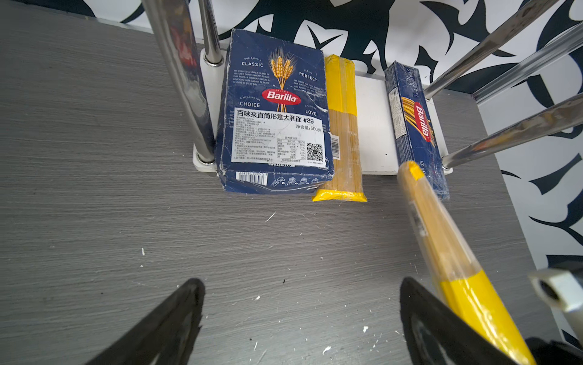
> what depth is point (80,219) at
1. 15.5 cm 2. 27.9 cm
2. 27.9 cm
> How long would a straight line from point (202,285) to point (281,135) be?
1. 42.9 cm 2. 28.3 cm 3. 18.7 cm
3. 18.7 cm
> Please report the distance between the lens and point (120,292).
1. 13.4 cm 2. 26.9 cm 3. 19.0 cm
2. 26.9 cm
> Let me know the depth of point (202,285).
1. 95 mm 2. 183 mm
1. 95 mm
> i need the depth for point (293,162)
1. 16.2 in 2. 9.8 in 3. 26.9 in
2. 9.8 in
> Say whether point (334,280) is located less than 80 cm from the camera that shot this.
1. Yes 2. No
1. Yes
